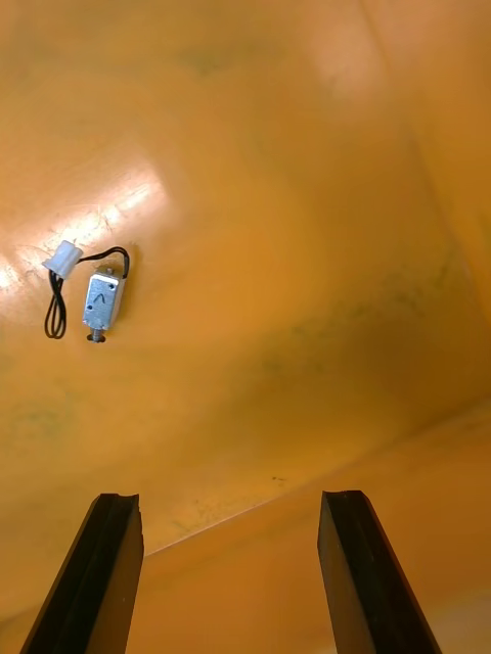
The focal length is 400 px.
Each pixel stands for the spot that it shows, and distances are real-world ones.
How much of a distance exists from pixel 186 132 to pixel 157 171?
0.017 meters

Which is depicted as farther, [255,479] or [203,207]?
[255,479]

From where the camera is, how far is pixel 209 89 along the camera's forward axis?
0.137 m

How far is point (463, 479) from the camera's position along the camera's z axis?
14.7cm

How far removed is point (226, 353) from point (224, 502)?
7.4 centimetres

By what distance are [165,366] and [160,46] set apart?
116 mm

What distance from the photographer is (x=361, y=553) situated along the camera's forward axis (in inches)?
3.13

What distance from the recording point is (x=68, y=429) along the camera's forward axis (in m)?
0.174

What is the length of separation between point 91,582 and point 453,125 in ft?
0.536

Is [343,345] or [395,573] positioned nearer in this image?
[395,573]

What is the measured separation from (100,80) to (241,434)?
5.76 inches

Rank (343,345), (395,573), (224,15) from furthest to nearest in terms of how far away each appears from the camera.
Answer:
(343,345) > (224,15) > (395,573)

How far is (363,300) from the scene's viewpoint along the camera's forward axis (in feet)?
0.520

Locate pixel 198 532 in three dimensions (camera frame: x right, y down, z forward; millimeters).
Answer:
(-17, 102, 189)

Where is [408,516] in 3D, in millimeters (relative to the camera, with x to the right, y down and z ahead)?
(63, 73, 146)

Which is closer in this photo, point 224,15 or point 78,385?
point 224,15

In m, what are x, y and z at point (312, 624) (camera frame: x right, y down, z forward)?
(0.025, 0.100, 0.129)

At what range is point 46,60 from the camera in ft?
0.441

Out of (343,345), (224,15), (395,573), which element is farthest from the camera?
(343,345)

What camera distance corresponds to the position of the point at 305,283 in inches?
6.15

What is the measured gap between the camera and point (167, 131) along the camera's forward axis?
0.461 ft

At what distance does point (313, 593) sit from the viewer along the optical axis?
13.8cm

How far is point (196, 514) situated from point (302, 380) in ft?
0.270
